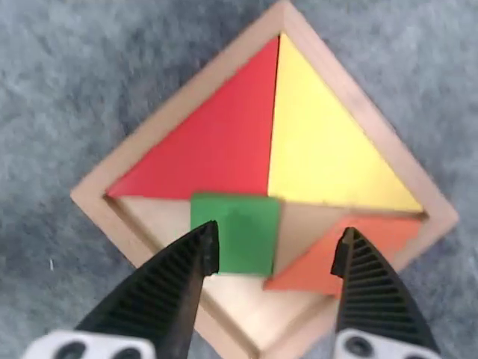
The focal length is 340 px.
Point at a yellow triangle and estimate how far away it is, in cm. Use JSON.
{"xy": [324, 160], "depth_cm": 14.7}
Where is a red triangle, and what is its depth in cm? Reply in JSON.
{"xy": [218, 151], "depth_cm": 14.6}
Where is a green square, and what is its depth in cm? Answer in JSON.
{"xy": [248, 220], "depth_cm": 14.5}
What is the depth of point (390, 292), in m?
0.091
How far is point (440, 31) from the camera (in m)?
0.151
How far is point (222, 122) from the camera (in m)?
0.145
